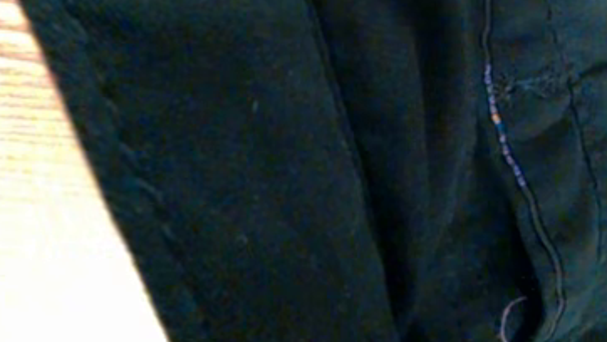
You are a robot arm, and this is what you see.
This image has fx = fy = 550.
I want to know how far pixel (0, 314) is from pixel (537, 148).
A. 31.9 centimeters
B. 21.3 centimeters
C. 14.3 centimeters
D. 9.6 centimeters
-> B
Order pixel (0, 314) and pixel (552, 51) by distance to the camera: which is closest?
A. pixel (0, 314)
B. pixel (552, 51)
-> B
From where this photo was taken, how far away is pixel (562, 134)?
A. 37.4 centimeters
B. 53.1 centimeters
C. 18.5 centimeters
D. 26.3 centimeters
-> C
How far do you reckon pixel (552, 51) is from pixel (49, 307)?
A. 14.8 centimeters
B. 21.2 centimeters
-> B
